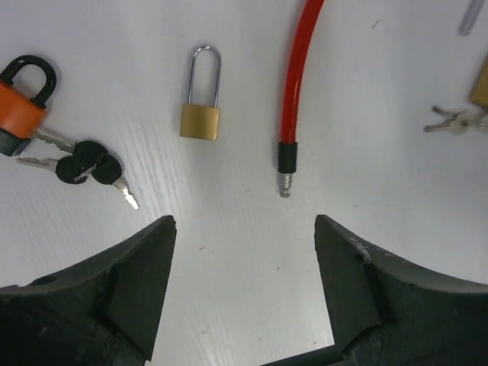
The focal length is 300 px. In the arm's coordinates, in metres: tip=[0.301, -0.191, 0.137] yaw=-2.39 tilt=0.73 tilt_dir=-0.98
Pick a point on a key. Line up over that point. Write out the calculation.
Key: at (107, 173)
Where the gripper would land: (226, 183)
Gap right in the picture ~ -0.097 m
Gap up in the picture ~ 0.012 m
Picture right, in the arm's axes = (cos(yaw), sin(yaw)) = (cos(-2.39), sin(-2.39)) = (-0.731, -0.683)
Picture up, in the arm's axes = (-sin(yaw), cos(yaw)) = (0.683, -0.731)
Move = gap right * picture right + gap up * picture up = -0.097 * (-0.731, -0.683) + 0.012 * (0.683, -0.731) = (0.079, 0.057) m
Target = tip + move = (0.301, -0.191) + (0.079, 0.057) = (0.380, -0.134) m
Distance to move = sqrt(0.079**2 + 0.057**2) = 0.097 m
Lined up to begin with (within 0.02 m)? 0.097 >= 0.02, so no
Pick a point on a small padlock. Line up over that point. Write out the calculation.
Small padlock: at (199, 118)
Where the gripper would land: (226, 183)
Gap right in the picture ~ -0.022 m
Gap up in the picture ~ 0.055 m
Picture right, in the arm's axes = (cos(yaw), sin(yaw)) = (cos(-2.39), sin(-2.39)) = (-0.731, -0.683)
Picture up, in the arm's axes = (-sin(yaw), cos(yaw)) = (0.683, -0.731)
Move = gap right * picture right + gap up * picture up = -0.022 * (-0.731, -0.683) + 0.055 * (0.683, -0.731) = (0.054, -0.025) m
Target = tip + move = (0.301, -0.191) + (0.054, -0.025) = (0.355, -0.216) m
Distance to move = sqrt(0.054**2 + (-0.025)**2) = 0.060 m
Lined up to begin with (within 0.02 m)? 0.060 >= 0.02, so no
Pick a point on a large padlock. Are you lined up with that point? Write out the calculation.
Large padlock: at (23, 113)
Where the gripper would land: (226, 183)
Gap right in the picture ~ -0.148 m
Gap up in the picture ~ 0.059 m
Picture right, in the arm's axes = (cos(yaw), sin(yaw)) = (cos(-2.39), sin(-2.39)) = (-0.731, -0.683)
Picture up, in the arm's axes = (-sin(yaw), cos(yaw)) = (0.683, -0.731)
Move = gap right * picture right + gap up * picture up = -0.148 * (-0.731, -0.683) + 0.059 * (0.683, -0.731) = (0.148, 0.058) m
Target = tip + move = (0.301, -0.191) + (0.148, 0.058) = (0.449, -0.133) m
Distance to move = sqrt(0.148**2 + 0.058**2) = 0.159 m
Lined up (within 0.02 m)? 0.159 >= 0.02, so no
